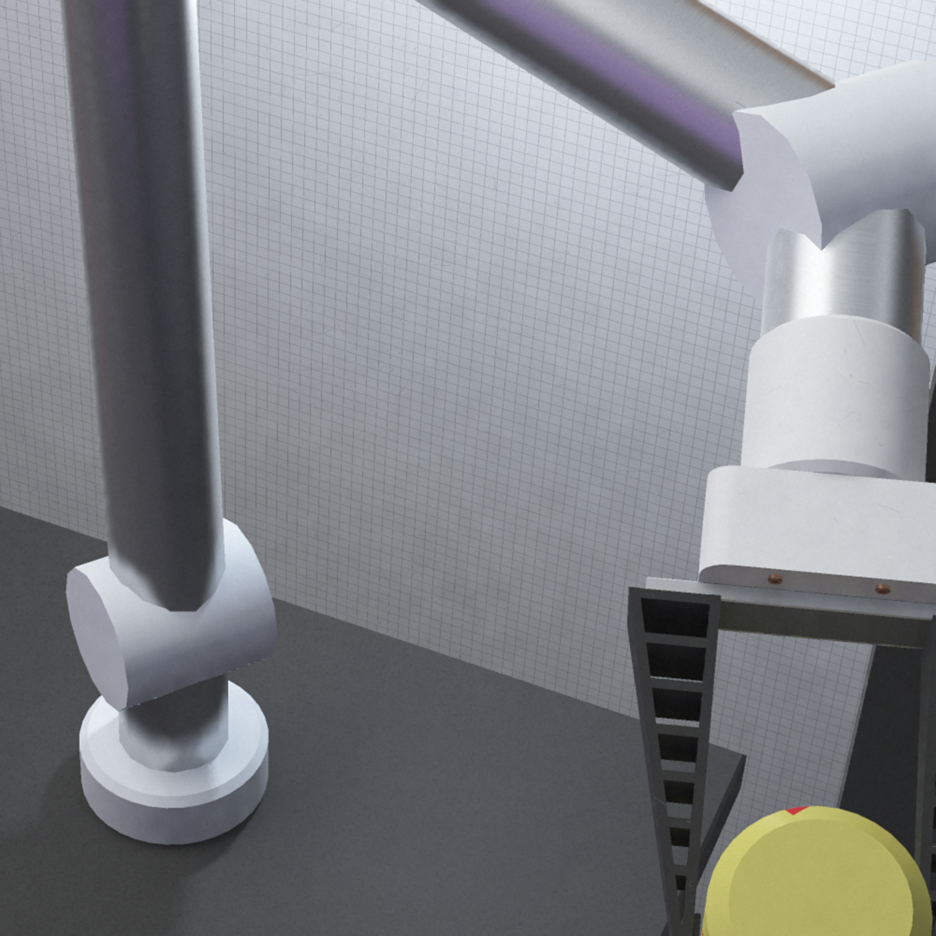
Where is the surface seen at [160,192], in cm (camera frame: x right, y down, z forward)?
(-12.6, -11.3, 109.0)

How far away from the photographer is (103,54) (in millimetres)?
1050

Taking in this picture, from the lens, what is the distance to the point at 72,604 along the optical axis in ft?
4.145

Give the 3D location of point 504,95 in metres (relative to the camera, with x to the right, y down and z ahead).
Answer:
(0.022, -0.224, 1.596)

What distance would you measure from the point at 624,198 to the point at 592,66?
68.0 cm

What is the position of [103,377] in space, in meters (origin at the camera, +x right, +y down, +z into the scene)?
(-0.159, -0.039, 1.154)

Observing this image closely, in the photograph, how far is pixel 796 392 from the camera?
34.11 inches

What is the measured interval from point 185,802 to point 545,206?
51.2 centimetres

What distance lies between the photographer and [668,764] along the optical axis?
1.364 meters

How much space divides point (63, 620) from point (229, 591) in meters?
0.211

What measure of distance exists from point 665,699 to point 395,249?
2.927 ft

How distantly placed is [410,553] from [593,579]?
13.9 cm

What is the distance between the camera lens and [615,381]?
169.9 centimetres

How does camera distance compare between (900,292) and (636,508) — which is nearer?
(900,292)

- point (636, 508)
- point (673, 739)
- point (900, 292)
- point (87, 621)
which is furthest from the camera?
point (636, 508)

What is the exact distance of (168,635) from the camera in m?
1.223

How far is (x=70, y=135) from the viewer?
68.95 inches

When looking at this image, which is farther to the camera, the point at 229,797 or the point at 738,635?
the point at 738,635

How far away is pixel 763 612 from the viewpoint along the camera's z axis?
2.805 ft

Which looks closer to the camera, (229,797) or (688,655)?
(688,655)

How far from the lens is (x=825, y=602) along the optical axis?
84.9cm

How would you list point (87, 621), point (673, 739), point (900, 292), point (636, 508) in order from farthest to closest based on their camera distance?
point (636, 508) → point (87, 621) → point (900, 292) → point (673, 739)

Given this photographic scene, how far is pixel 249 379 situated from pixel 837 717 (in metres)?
0.464
